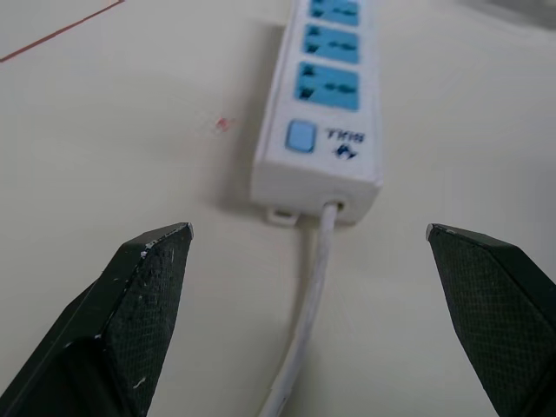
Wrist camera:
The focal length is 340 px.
From the surface at (264, 129) to the surface at (281, 108) it is 1.6 centimetres.
The range from the camera to the surface at (301, 226) is 16.0 centimetres.
The 3D distance between the surface at (296, 63) and the surface at (301, 226) comes to 8.3 centimetres.
The difference in camera distance, the surface at (296, 63) minus the surface at (505, 358), is 10.5 centimetres.
